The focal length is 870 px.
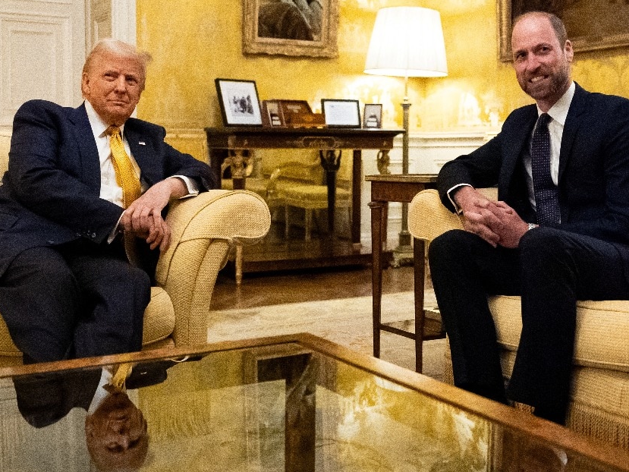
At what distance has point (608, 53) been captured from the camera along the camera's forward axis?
15.9ft

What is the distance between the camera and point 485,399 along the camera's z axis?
59.2 inches

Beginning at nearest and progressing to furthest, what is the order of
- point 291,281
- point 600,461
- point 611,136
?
point 600,461, point 611,136, point 291,281

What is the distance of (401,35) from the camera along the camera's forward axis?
18.2ft

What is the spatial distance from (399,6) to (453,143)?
1.05 meters

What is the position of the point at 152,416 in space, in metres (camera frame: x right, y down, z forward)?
(-0.29, 0.32, 1.57)

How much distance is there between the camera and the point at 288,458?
56.6 inches

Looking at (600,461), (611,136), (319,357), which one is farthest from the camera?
(611,136)

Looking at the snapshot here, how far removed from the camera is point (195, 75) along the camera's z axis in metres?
5.59

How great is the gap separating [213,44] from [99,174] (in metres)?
3.09

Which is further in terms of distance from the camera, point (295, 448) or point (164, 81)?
point (164, 81)

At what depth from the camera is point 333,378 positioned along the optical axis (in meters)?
1.75

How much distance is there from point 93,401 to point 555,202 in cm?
150

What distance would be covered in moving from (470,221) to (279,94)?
11.8 ft

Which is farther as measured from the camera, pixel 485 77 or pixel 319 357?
pixel 485 77

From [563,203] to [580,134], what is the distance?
0.21 meters

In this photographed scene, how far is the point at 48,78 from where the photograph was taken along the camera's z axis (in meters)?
5.60

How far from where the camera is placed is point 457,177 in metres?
2.66

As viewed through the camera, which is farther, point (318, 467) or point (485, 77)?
point (485, 77)

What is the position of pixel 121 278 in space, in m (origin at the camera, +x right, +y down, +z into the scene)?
(-0.52, 0.11, 2.38)

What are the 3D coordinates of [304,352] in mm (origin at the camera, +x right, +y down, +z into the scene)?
(-22, 260, 1940)

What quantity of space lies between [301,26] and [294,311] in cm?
237

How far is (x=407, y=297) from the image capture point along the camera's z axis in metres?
4.79
